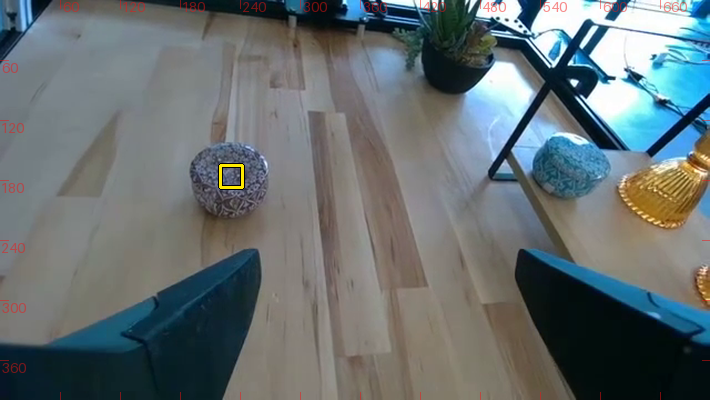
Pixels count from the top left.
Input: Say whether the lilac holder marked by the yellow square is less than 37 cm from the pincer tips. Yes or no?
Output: yes
